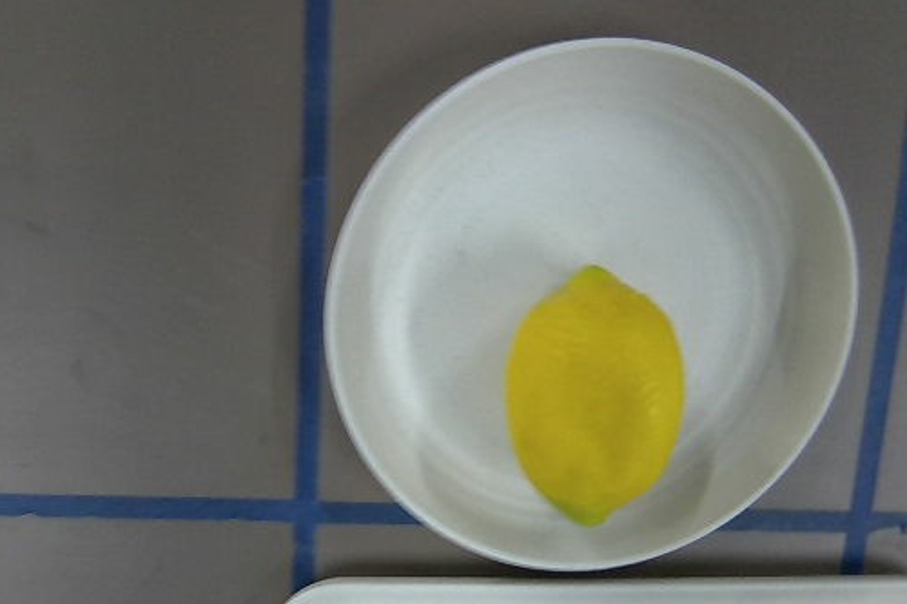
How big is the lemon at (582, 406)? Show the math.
Physical size ≈ 7.2 cm
Opposite edges: (523, 466), (669, 320)
Apparent size = √((669 - 523)² + (466 - 320)²) = 206 px
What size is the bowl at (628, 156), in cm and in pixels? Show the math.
Physical size ≈ 20.0 cm
Opposite edges: (325, 303), (855, 303)
Apparent size = 855 - 325 = 530 px
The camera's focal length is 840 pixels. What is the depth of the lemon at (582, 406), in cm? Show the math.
Depth = focal length × physical size / apparent size = 840 × 7.2 / 206 = 29.4 cm
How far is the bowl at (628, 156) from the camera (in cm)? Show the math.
Depth = focal length × physical size / apparent size = 840 × 20.0 / 530 = 31.7 cm
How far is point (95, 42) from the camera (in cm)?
31.4
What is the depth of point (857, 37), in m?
0.320
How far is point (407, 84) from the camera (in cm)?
32.0
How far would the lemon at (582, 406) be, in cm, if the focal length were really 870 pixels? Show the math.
Depth = focal length × physical size / apparent size = 870 × 7.2 / 206 = 30.4 cm
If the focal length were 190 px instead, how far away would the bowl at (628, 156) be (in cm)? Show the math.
Depth = focal length × physical size / apparent size = 190 × 20.0 / 530 = 7.2 cm
